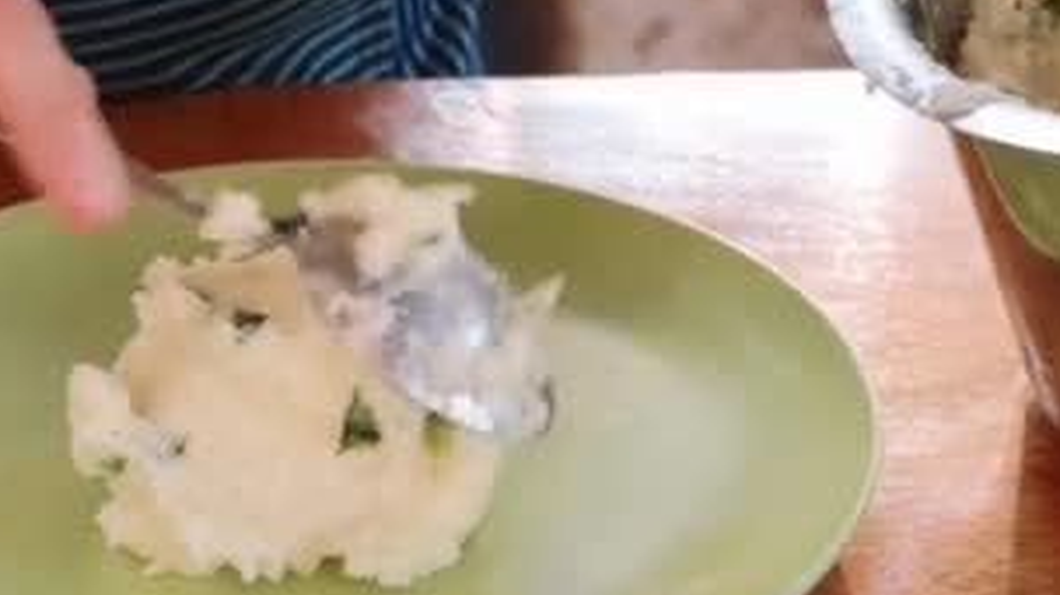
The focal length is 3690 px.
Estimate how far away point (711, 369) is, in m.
0.86
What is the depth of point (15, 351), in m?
0.89
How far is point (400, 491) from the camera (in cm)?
80.3
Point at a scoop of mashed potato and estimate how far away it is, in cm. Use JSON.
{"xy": [285, 407], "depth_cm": 81.8}
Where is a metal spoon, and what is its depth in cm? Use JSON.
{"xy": [418, 302], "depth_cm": 82.8}
